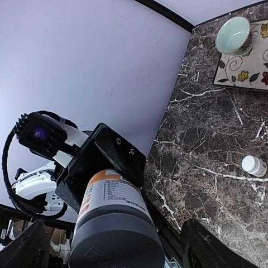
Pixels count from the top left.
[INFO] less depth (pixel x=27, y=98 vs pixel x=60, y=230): pixel x=27, y=98
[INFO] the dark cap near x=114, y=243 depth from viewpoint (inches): 3.0
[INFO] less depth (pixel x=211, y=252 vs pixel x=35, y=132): pixel x=211, y=252
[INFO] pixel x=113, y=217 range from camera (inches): 3.5
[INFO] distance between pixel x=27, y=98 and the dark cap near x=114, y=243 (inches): 26.2
